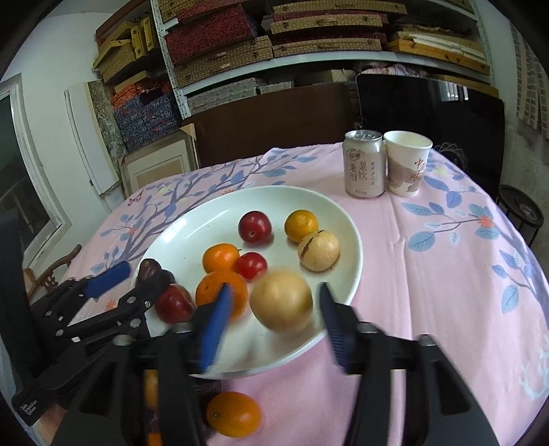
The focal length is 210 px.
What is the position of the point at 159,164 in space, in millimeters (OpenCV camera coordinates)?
(-702, -421, 1091)

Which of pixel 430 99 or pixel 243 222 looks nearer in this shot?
pixel 243 222

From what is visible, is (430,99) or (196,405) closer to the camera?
(196,405)

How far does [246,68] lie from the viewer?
31.63 inches

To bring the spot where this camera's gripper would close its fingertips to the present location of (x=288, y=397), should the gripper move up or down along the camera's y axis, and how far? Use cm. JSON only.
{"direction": "down", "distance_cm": 8.7}

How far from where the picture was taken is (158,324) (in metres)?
0.179

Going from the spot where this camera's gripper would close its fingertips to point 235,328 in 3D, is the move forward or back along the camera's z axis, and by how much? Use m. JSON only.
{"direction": "forward", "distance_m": 0.045}

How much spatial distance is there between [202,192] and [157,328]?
30.4cm

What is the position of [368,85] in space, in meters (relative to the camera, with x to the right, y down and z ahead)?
(0.407, -0.656, 0.695)

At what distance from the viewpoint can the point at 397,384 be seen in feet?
0.354

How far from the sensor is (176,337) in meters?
0.068

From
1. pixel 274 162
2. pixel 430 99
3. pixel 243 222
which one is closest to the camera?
pixel 243 222

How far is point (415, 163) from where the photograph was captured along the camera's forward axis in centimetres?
22.7

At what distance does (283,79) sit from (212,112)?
0.428 m

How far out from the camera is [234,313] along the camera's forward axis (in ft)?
0.539

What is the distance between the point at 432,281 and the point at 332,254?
108mm

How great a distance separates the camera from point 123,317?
0.331ft

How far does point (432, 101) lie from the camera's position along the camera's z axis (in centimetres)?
64.2

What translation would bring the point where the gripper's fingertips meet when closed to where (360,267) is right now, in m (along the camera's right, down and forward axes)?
(0.068, -0.009, 0.032)

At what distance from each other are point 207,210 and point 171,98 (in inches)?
45.88

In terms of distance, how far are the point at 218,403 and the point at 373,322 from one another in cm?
13.7

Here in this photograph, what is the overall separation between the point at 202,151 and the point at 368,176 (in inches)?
40.88

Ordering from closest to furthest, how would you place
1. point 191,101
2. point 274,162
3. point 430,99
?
point 274,162, point 430,99, point 191,101

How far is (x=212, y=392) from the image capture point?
0.379 ft

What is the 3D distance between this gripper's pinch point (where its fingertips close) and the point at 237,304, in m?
0.053

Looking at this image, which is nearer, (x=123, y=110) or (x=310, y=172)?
(x=310, y=172)

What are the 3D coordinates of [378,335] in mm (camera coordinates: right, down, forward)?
(39, 39, 67)
